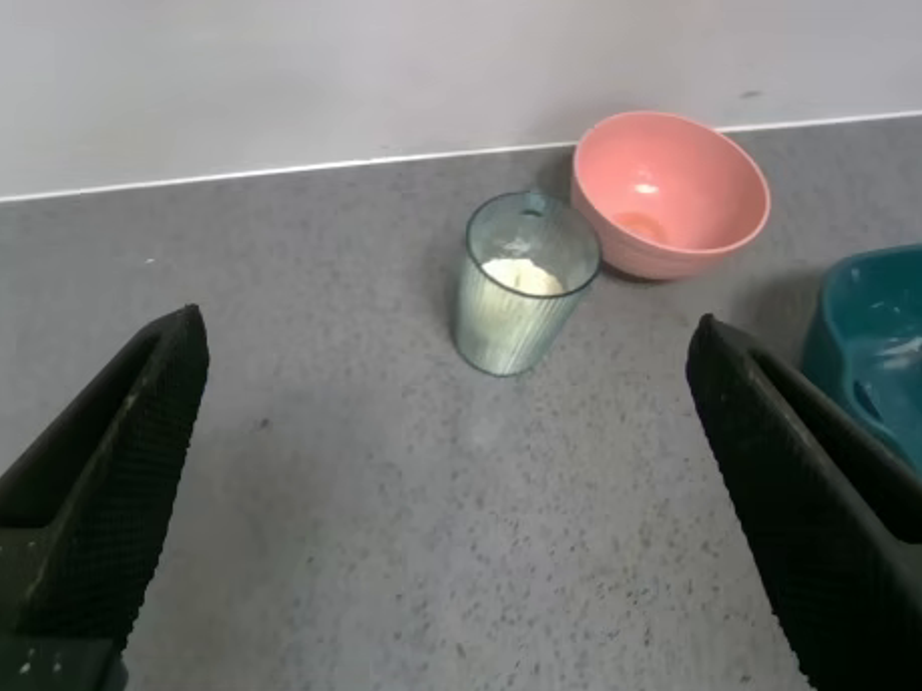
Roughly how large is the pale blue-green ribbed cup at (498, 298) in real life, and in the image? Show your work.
Real span ≈ 12.2 cm
Edge pixels: (462, 356), (561, 203)
Apparent span = √((561 - 462)² + (356 - 203)²) = 182 px
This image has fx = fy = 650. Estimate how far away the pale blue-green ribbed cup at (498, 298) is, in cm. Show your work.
Distance from the camera = focal length × real span / apparent span = 650 × 12.2 / 182 = 43.6 cm
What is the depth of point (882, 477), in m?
0.086
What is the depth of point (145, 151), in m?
0.519
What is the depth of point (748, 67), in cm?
56.4
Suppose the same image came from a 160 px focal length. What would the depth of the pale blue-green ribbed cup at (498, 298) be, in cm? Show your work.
Distance from the camera = focal length × real span / apparent span = 160 × 12.2 / 182 = 10.7 cm
